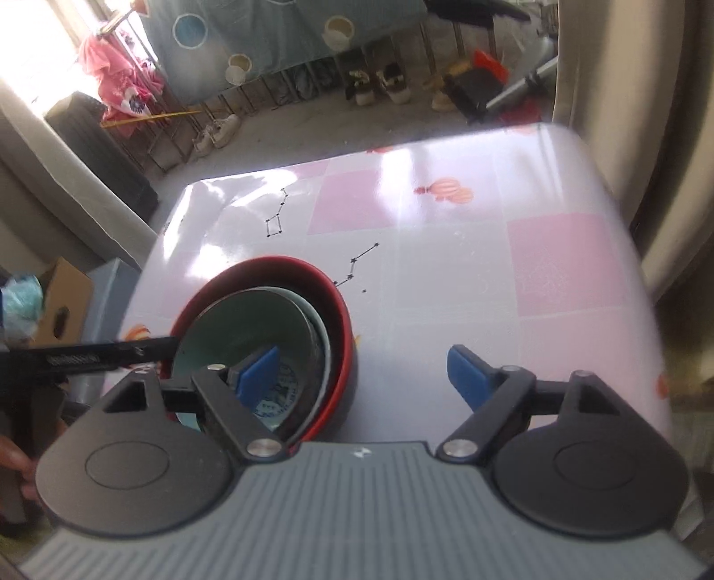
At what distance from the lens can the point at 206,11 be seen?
1228 mm

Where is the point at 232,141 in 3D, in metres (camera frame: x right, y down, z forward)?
(-0.755, -0.785, 1.683)

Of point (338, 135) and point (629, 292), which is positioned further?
point (338, 135)

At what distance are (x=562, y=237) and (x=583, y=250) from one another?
2.5cm

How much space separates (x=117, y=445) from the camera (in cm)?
4.7

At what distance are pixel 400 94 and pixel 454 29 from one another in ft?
1.31

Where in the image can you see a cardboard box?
[63, 304]

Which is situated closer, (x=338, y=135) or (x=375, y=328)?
(x=375, y=328)

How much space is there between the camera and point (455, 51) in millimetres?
1200

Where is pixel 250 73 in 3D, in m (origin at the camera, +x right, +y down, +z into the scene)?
(-0.642, -1.151, 1.535)

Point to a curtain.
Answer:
(647,134)

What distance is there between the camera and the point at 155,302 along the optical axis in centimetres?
39.6

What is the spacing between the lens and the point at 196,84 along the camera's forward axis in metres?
1.66

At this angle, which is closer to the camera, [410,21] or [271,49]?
[410,21]

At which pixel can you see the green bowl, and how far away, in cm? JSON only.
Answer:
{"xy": [241, 330], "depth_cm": 18.6}

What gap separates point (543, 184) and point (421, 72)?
131.8 cm

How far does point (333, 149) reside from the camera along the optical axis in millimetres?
1290

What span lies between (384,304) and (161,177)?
2291mm

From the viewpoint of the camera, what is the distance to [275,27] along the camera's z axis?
1.26 metres

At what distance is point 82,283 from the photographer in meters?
0.65
